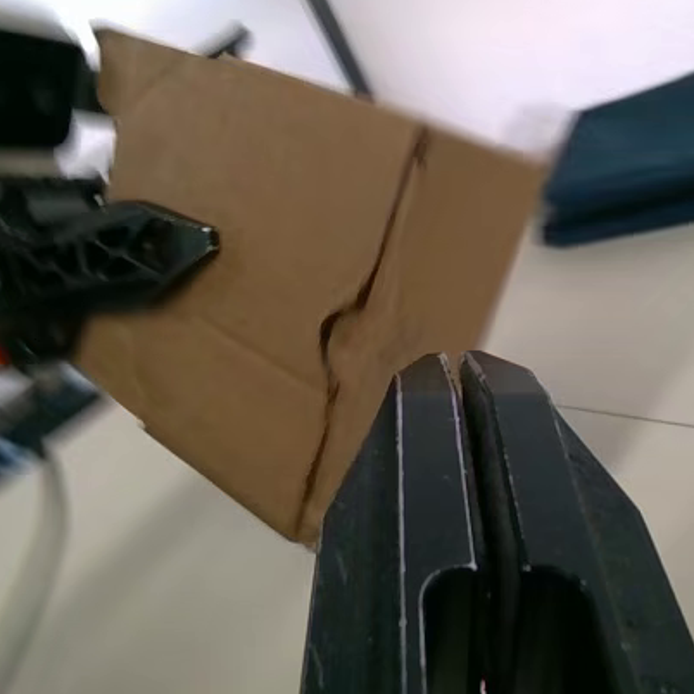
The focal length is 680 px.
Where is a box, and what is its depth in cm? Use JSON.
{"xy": [368, 223], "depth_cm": 14.3}
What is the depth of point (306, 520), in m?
0.16
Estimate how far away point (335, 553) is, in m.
0.06
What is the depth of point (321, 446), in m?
0.15
